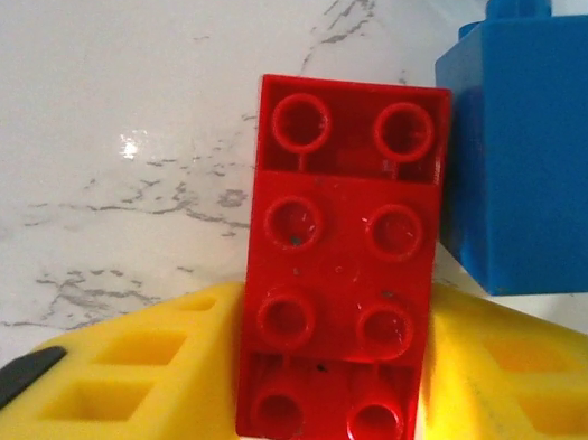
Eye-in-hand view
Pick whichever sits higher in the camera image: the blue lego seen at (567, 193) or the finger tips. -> the blue lego seen at (567, 193)
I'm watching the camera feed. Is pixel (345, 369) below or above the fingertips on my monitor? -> below
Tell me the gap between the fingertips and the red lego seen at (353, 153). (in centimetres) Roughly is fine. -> 4 cm
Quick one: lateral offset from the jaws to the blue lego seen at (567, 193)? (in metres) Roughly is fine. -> 0.03 m to the right
